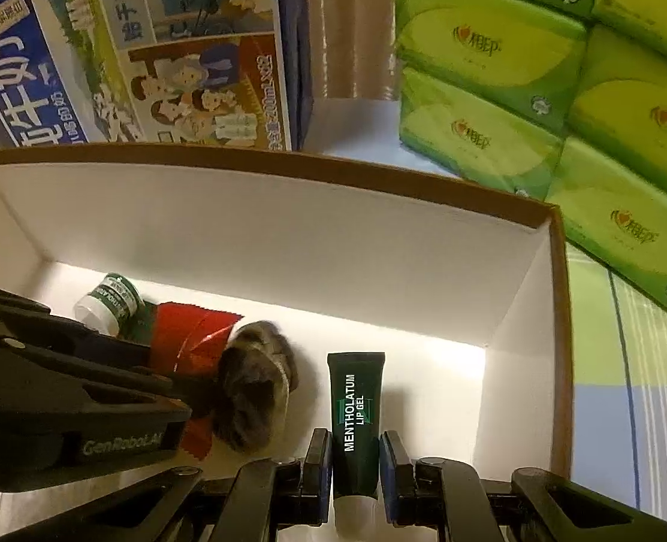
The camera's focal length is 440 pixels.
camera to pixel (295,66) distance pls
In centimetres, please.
about 29.2 centimetres
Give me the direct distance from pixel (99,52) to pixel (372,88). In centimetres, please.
about 110.6 centimetres
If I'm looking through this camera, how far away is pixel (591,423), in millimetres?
about 218 millimetres
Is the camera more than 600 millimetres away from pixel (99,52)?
no
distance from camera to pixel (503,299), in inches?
about 8.1 inches
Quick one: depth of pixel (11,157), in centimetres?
about 21.7 centimetres
